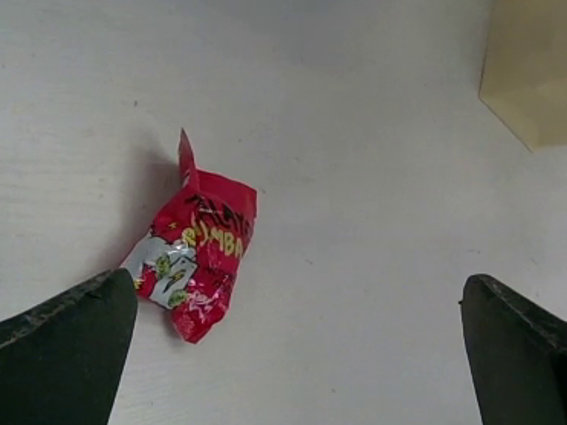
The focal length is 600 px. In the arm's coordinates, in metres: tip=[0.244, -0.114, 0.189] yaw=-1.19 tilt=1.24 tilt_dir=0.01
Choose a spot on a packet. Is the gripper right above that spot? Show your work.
Packet: pixel (184, 265)
Going straight down, the gripper lands at: (31, 307)
Gap right in the picture ≈ 0.063 m
Gap up in the picture ≈ 0.022 m
Picture right, in the arm's axes = (cos(yaw), sin(yaw)) = (cos(-1.19), sin(-1.19)) = (0.372, -0.928)
Picture up, in the arm's axes = (-sin(yaw), cos(yaw)) = (0.928, 0.372)
Move = gap right × picture right + gap up × picture up = 0.063 × (0.372, -0.928) + 0.022 × (0.928, 0.372) = (0.044, -0.050) m
Goal = tip + move = (0.244, -0.114) + (0.044, -0.050) = (0.288, -0.164) m
Length of the move = √(0.044² + (-0.050)²) = 0.067 m
Lined up (within 0.02 m)? 0.067 ≥ 0.02, so no
